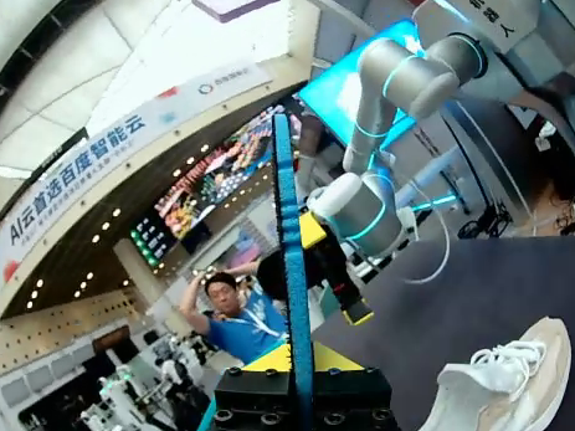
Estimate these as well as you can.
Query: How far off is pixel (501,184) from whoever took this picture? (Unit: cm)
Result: 149.2 centimeters
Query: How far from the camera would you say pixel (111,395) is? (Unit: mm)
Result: 3626 millimeters
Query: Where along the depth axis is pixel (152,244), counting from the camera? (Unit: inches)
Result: 256.9 inches
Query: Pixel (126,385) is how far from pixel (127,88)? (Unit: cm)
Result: 623.5 centimeters
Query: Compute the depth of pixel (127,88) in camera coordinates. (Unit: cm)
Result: 431.2 centimeters
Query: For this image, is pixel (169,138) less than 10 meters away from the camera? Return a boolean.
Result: True
